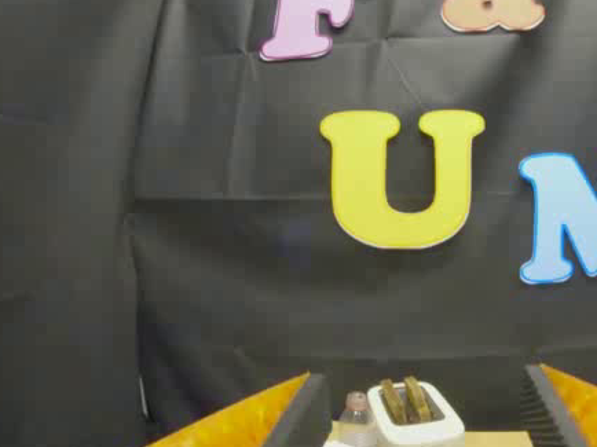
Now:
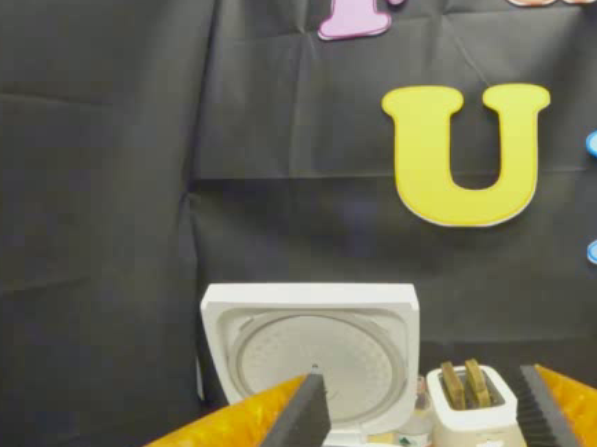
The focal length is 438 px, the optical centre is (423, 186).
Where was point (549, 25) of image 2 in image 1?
[487, 51]
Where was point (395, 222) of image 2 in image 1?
[330, 243]
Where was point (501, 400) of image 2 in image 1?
[441, 415]
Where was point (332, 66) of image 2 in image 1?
[272, 88]
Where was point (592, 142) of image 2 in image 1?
[525, 167]
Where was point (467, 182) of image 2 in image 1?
[401, 205]
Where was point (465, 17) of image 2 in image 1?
[405, 42]
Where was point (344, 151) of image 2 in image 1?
[281, 174]
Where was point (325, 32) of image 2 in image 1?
[266, 53]
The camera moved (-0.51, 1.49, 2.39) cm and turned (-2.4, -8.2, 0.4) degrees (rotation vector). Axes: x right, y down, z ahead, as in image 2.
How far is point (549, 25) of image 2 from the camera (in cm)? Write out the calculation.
In image 1: (487, 51)
Lens distortion: too large to triangulate
Estimated depth ≈ 91.5 cm
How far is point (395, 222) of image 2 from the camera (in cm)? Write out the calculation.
In image 1: (330, 243)
Lens distortion: too large to triangulate
Estimated depth ≈ 95.8 cm
